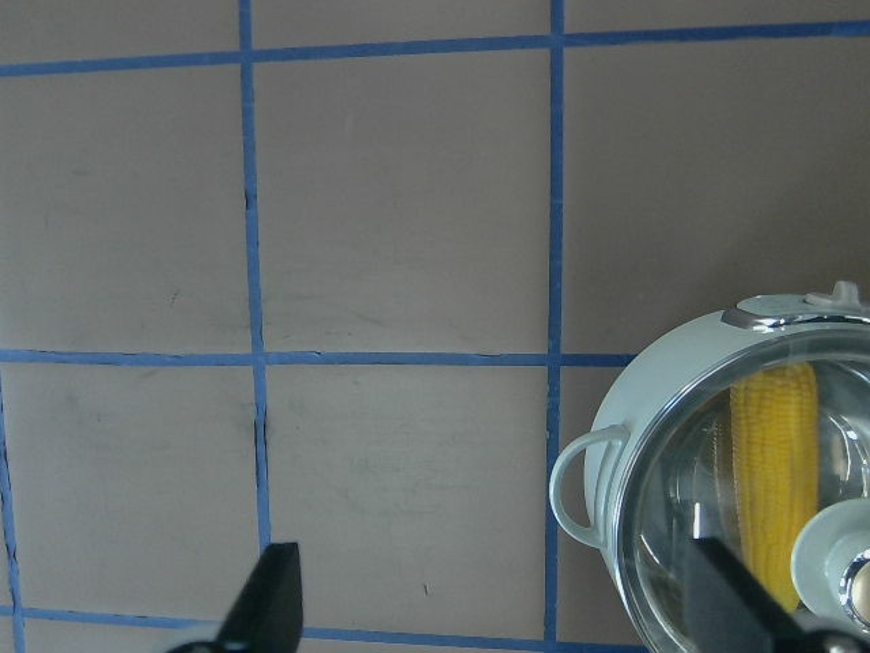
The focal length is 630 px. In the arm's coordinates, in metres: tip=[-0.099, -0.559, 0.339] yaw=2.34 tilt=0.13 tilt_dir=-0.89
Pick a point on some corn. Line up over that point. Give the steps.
Corn: pixel (775, 402)
Where the gripper would land: (508, 360)
Error right in the image: about 0.164 m
Error up in the image: about -0.011 m
Image right, in the arm's axes = (cos(yaw), sin(yaw)) = (cos(2.34), sin(2.34)) = (-0.696, 0.718)
Image up, in the arm's axes = (-sin(yaw), cos(yaw)) = (-0.718, -0.696)
Move = error right * image right + error up * image up = 0.164 * (-0.696, 0.718) + (-0.011) * (-0.718, -0.696) = (-0.106, 0.125) m
Target = tip + move = (-0.099, -0.559) + (-0.106, 0.125) = (-0.205, -0.434) m
Distance to move = sqrt((-0.106)^2 + 0.125^2) = 0.164 m
Already lined up (within 0.02 m)? 0.164 >= 0.02, so no
